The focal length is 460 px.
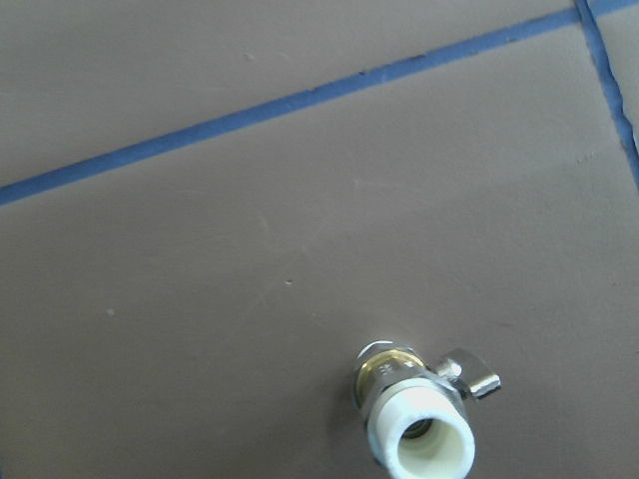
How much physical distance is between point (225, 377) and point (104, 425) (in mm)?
71

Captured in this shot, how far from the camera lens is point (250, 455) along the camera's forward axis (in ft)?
0.831

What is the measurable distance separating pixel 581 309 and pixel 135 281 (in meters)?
0.245

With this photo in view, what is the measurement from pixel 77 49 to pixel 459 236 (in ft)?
0.764

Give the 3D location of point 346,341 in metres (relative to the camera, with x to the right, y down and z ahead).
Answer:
(0.015, 0.055, 0.254)

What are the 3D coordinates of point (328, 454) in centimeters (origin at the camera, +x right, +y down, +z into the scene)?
(0.5, 11.6, 25.4)

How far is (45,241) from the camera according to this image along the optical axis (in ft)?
0.827

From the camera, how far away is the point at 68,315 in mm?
252

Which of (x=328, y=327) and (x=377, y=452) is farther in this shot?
(x=328, y=327)

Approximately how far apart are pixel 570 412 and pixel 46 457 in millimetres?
288

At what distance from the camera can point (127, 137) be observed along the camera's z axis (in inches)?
9.96

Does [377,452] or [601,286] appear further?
[601,286]

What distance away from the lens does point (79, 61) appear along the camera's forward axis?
0.829 ft

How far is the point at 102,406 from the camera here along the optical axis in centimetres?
25.2

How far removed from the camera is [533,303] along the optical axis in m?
0.255

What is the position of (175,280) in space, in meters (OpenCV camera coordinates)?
(-0.079, 0.021, 0.253)

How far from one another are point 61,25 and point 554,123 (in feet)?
0.906

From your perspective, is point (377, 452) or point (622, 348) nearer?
point (377, 452)

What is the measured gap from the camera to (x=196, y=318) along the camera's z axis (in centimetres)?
25.3

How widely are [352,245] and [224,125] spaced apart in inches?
3.80

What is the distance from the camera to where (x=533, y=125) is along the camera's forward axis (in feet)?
0.839
